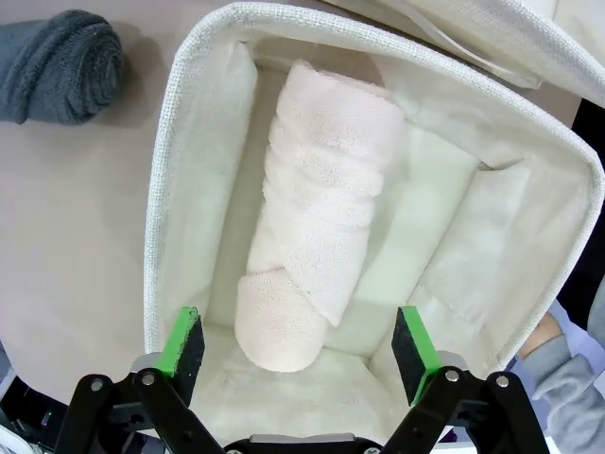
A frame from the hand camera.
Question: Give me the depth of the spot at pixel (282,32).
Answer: ~122 mm

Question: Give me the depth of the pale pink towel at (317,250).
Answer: ~197 mm

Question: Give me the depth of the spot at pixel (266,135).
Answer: ~236 mm

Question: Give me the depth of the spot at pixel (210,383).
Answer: ~265 mm

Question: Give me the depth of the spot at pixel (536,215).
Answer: ~200 mm

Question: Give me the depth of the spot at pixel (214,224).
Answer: ~228 mm

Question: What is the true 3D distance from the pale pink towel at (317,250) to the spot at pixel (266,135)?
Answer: ~94 mm

